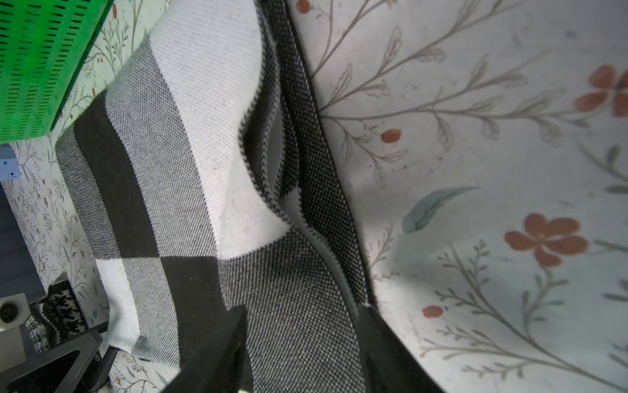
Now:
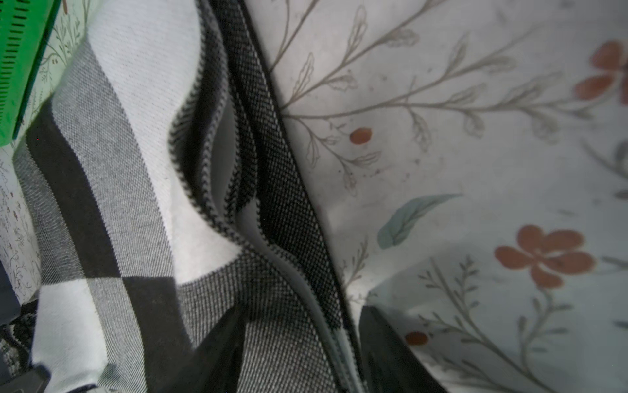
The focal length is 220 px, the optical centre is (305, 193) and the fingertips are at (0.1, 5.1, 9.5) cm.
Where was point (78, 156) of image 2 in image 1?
[126, 146]
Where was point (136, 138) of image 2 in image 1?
[187, 132]
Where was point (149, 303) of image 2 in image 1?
[186, 280]
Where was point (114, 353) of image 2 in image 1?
[146, 327]
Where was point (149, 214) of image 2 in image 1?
[194, 199]
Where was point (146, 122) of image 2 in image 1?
[197, 119]
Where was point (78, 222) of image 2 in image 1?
[118, 206]
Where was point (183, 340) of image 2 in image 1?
[218, 313]
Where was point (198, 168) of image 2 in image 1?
[257, 160]
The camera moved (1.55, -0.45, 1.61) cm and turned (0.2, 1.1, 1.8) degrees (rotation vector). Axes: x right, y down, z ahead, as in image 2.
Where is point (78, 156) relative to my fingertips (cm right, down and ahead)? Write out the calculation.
Match in image 1: (126, 146)
Lens distortion: small
Corrected for the turn = (126, 146) rotated by (-0.2, -1.1, -1.8) degrees = (118, 152)
Shift in x = 118 - 78 = 40 px
Pixels from centre = 118 - 305 = -187 px
Depth = (focal length × move right - pixels from centre × move ahead) / shift = (220 × 1.55 - (-187) × 1.61) / 40 = (341 - (-301.07)) / 40 = 642.07 / 40 = 16.1 cm
Right of the camera ≈ -16.7 cm
Down from the camera ≈ -2.5 cm
From the fingertips = (right, down, depth) - fingertips = (-16.7, -2.5, 16.1) - (0.1, 5.1, 9.5) = (-16.8, -7.6, 6.6) cm
Between the fingers? no
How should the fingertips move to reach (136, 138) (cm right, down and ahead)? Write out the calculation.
Match in image 1: (187, 132)
Lens distortion: small
Corrected for the turn = (187, 132) rotated by (-0.2, -1.1, -1.8) degrees = (180, 136)
Shift in x = 180 - 136 = 44 px
Pixels from centre = 180 - 305 = -125 px
Depth = (focal length × move right - pixels from centre × move ahead) / shift = (220 × 1.55 - (-125) × 1.61) / 44 = (341 - (-201.25)) / 44 = 542.25 / 44 = 12.3 cm
Right of the camera ≈ -9.4 cm
Down from the camera ≈ -2.9 cm
From the fingertips = (right, down, depth) - fingertips = (-9.4, -2.9, 12.3) - (0.1, 5.1, 9.5) = (-9.5, -8.0, 2.8) cm
Between the fingers? no
